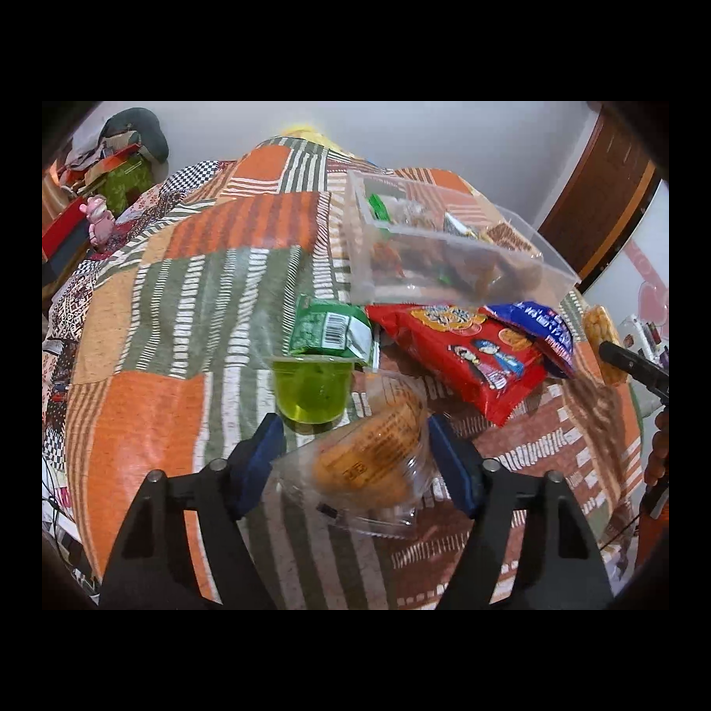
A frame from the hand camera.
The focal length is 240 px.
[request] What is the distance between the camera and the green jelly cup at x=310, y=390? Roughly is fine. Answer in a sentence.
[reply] Measured from the camera, the green jelly cup at x=310, y=390 is 5 in away.
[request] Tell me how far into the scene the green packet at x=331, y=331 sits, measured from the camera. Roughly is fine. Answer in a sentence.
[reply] The range from the camera to the green packet at x=331, y=331 is 6 in.
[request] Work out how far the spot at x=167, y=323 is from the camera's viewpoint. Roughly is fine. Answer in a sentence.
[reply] The distance from the camera to the spot at x=167, y=323 is 6 in.
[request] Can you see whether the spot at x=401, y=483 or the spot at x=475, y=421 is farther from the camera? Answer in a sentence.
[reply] Of the spot at x=401, y=483 and the spot at x=475, y=421, the more remote from the camera is the spot at x=475, y=421.
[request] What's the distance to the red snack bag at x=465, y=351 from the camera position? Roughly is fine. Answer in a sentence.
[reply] The red snack bag at x=465, y=351 sits 5 in from the camera.
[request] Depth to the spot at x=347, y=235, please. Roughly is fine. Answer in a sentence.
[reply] Along the camera's viewing axis, the spot at x=347, y=235 is 9 in out.
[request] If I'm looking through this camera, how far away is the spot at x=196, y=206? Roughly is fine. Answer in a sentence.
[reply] The image puts the spot at x=196, y=206 at a depth of 13 in.
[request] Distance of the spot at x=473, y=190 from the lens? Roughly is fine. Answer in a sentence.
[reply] The camera is separated from the spot at x=473, y=190 by 21 in.
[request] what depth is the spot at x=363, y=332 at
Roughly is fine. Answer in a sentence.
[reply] The z-distance from the camera to the spot at x=363, y=332 is 6 in.
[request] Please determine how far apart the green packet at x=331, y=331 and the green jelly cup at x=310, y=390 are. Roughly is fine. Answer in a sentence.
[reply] From the green packet at x=331, y=331 to the green jelly cup at x=310, y=390 it is 2 in.
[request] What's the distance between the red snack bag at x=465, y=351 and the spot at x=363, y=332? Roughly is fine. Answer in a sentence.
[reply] The vector from the red snack bag at x=465, y=351 to the spot at x=363, y=332 has a length of 3 in.
